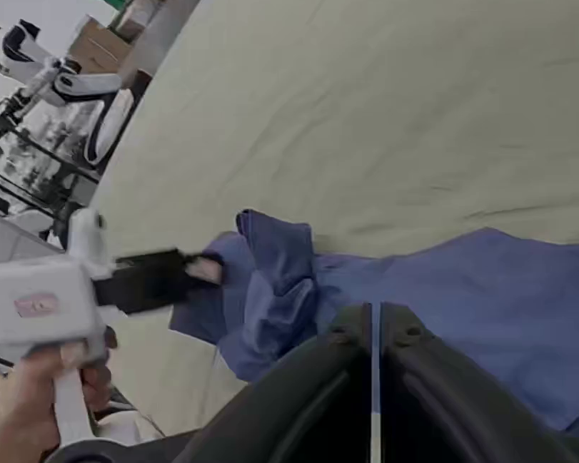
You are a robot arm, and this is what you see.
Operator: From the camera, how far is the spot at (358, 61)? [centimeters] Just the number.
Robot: 47.4
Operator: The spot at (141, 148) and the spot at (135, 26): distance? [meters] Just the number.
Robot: 7.022
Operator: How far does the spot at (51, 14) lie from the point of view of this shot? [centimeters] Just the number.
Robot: 709.4
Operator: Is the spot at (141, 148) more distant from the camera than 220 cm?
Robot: No.
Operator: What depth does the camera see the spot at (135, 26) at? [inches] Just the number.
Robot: 259.9
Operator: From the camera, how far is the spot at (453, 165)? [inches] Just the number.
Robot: 12.4
